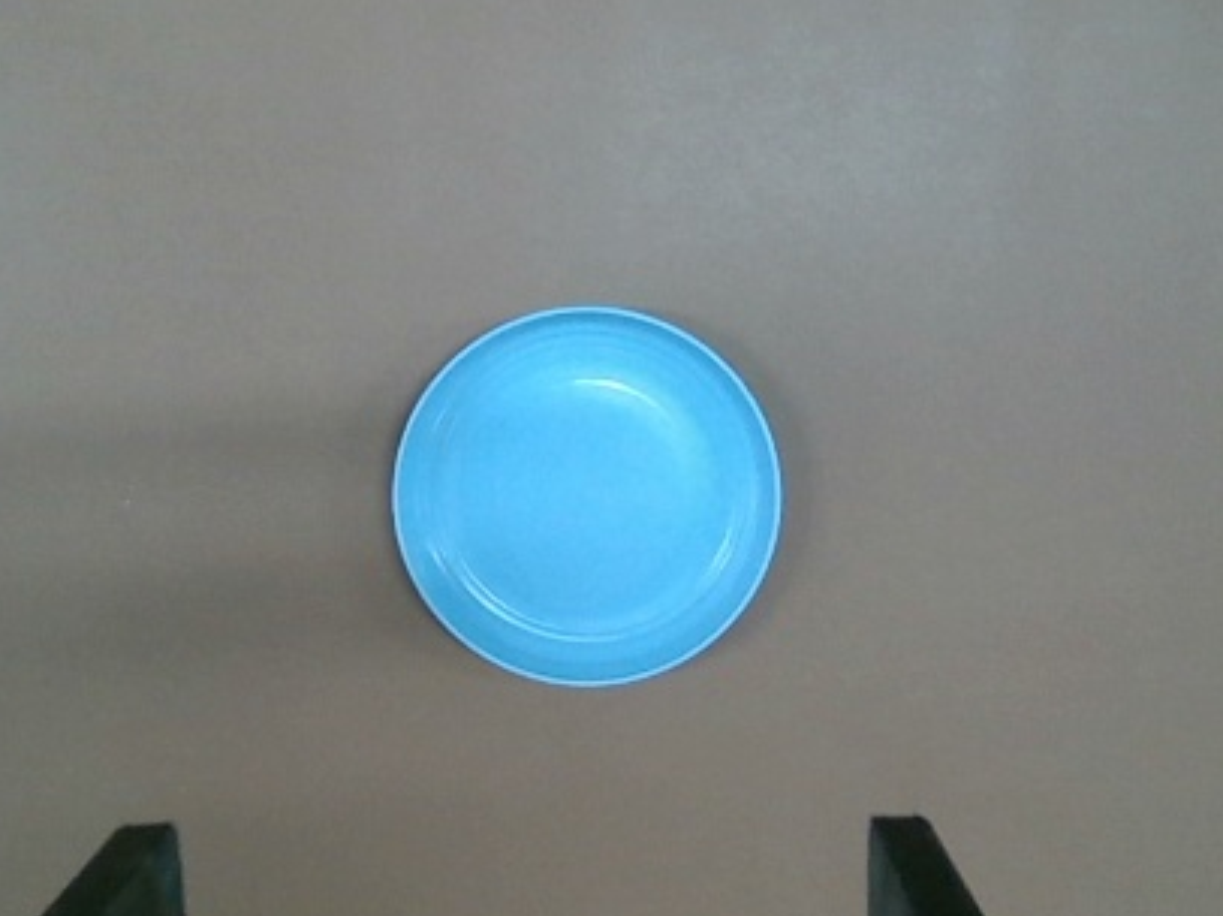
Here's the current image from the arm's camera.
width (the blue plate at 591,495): 19.8 centimeters
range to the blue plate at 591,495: 61.1 centimeters
